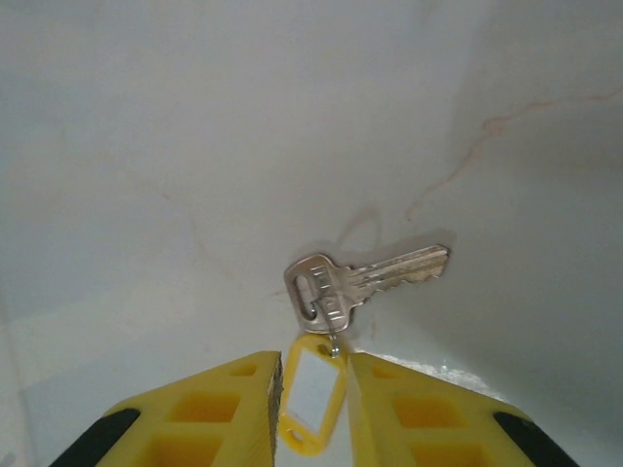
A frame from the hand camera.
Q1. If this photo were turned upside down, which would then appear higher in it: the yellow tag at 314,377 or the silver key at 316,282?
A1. The yellow tag

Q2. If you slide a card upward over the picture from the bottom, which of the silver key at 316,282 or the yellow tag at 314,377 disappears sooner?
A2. The yellow tag

